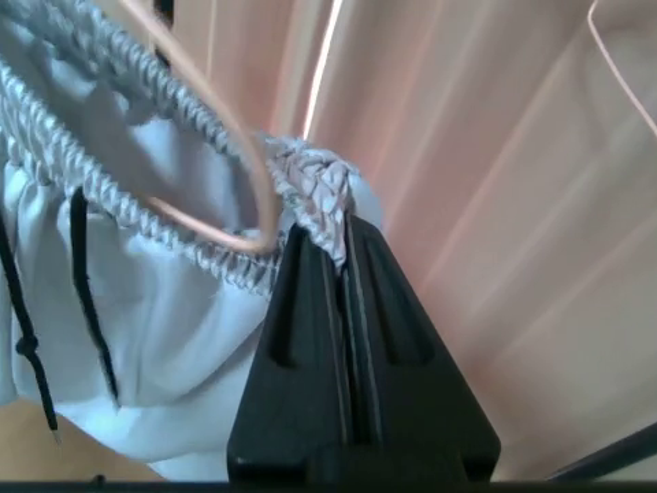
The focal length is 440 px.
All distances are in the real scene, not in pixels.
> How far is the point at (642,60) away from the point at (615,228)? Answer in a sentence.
I'd say 19.1 centimetres.
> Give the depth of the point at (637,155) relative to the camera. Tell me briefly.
47.7 centimetres or so.
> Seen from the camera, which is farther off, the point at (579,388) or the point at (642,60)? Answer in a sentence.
It's the point at (579,388).
